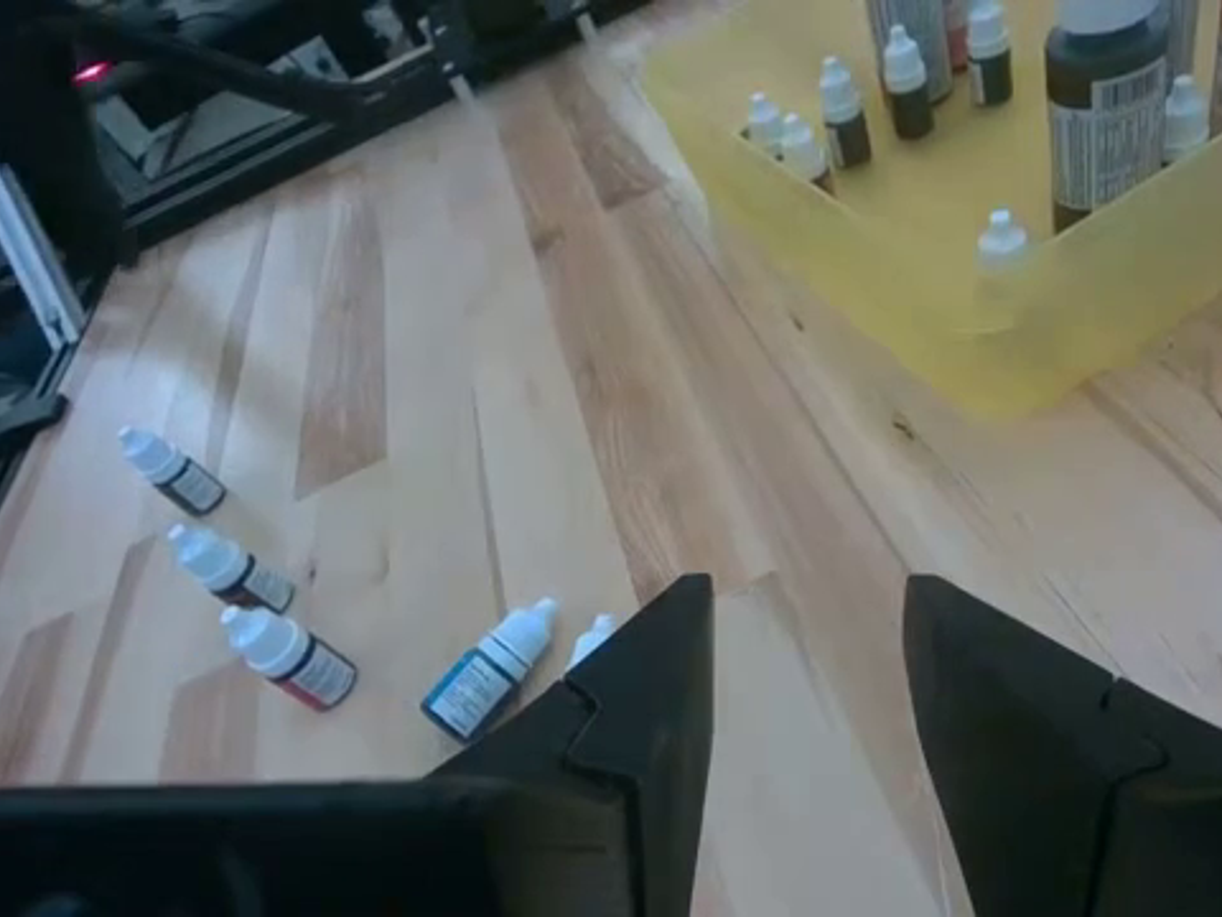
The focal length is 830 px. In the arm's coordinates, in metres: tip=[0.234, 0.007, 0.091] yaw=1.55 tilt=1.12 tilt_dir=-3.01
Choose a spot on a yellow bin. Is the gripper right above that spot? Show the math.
Yellow bin: at (1001, 340)
Going straight down, the gripper lands at: (918, 862)
Offset right in the image ≈ 0.045 m
Offset up in the image ≈ 0.124 m
Image right, in the arm's axes = (cos(yaw), sin(yaw)) = (cos(1.55), sin(1.55)) = (0.021, 1.000)
Image up, in the arm's axes = (-sin(yaw), cos(yaw)) = (-1.000, 0.021)
Move = offset right · image right + offset up · image up = 0.045 · (0.021, 1.000) + 0.124 · (-1.000, 0.021) = (-0.123, 0.048) m
Target = tip + move = (0.234, 0.007) + (-0.123, 0.048) = (0.111, 0.055) m
Distance to move = √((-0.123)² + 0.048²) = 0.132 m
Lined up (within 0.02 m)? 0.132 ≥ 0.02, so no
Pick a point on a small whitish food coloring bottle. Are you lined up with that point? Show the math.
Small whitish food coloring bottle: at (477, 689)
Going straight down, the gripper lands at: (918, 862)
Offset right in the image ≈ -0.119 m
Offset up in the image ≈ 0.055 m
Image right, in the arm's axes = (cos(yaw), sin(yaw)) = (cos(1.55), sin(1.55)) = (0.021, 1.000)
Image up, in the arm's axes = (-sin(yaw), cos(yaw)) = (-1.000, 0.021)
Move = offset right · image right + offset up · image up = -0.119 · (0.021, 1.000) + 0.055 · (-1.000, 0.021) = (-0.057, -0.118) m
Target = tip + move = (0.234, 0.007) + (-0.057, -0.118) = (0.177, -0.111) m
Distance to move = √((-0.057)² + (-0.118)²) = 0.131 m
Lined up (within 0.02 m)? 0.131 ≥ 0.02, so no
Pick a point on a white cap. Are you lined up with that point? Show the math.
White cap: at (899, 54)
Going straight down, the gripper lands at: (918, 862)
Offset right in the image ≈ 0.043 m, ignoring height (the point only appears left of the landing spot because of the viewpoint)
Offset up in the image ≈ 0.319 m
Image right, in the arm's axes = (cos(yaw), sin(yaw)) = (cos(1.55), sin(1.55)) = (0.021, 1.000)
Image up, in the arm's axes = (-sin(yaw), cos(yaw)) = (-1.000, 0.021)
Move = offset right · image right + offset up · image up = 0.043 · (0.021, 1.000) + 0.319 · (-1.000, 0.021) = (-0.318, 0.050) m
Target = tip + move = (0.234, 0.007) + (-0.318, 0.050) = (-0.084, 0.057) m
Distance to move = √((-0.318)² + 0.050²) = 0.322 m
Lined up (within 0.02 m)? 0.322 ≥ 0.02, so no
